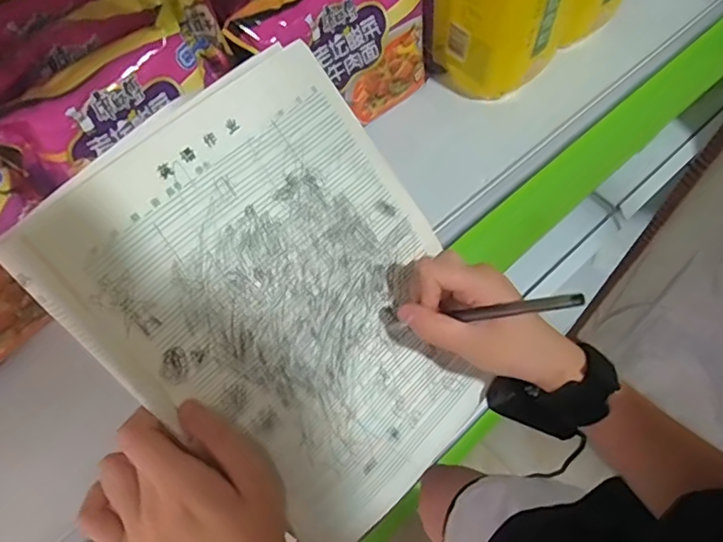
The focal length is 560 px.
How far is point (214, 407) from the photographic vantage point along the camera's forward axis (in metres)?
0.341

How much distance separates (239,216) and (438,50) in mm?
260

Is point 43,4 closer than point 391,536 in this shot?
Yes

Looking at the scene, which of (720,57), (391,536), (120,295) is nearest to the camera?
(120,295)

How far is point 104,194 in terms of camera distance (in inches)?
11.73

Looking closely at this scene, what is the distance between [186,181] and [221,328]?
0.089 meters

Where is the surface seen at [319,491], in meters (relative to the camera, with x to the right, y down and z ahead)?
(-0.028, 0.150, 0.378)

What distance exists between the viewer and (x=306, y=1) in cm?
39.5

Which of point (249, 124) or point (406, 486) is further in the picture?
point (406, 486)

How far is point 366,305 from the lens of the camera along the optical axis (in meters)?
0.388

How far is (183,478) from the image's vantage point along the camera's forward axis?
0.994ft

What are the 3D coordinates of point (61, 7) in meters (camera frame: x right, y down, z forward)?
(-0.204, -0.180, 0.390)

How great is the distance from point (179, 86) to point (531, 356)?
0.292m

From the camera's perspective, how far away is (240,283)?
1.124ft

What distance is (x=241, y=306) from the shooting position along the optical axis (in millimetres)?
343

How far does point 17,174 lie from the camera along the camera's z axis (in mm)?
355

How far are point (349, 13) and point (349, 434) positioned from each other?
30.5 cm

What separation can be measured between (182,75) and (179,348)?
17.6cm

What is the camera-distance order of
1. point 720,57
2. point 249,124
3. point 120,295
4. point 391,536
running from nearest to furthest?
point 120,295, point 249,124, point 720,57, point 391,536

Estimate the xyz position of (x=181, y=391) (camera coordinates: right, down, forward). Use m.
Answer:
(-0.105, 0.071, 0.331)

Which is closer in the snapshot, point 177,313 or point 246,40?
point 177,313

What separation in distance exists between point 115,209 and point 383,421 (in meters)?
0.225

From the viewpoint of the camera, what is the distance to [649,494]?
1.273 feet
